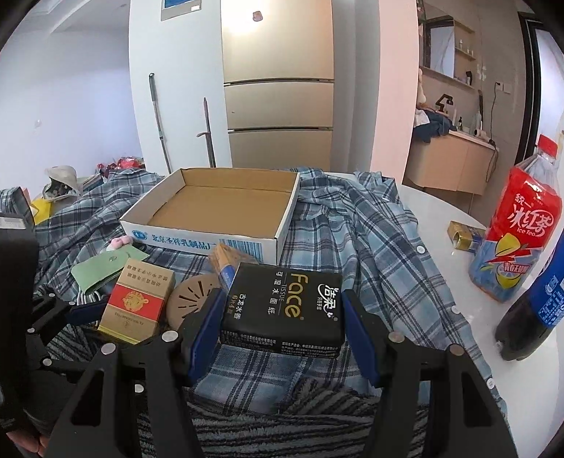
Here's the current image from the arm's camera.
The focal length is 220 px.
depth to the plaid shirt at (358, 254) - 25.2 cm
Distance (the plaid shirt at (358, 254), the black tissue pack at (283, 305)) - 16.8 cm
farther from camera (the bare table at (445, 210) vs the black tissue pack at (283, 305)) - the bare table
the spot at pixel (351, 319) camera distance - 9.5 cm
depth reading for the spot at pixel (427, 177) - 119.9 cm
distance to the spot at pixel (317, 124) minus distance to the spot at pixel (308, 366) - 86.2 cm
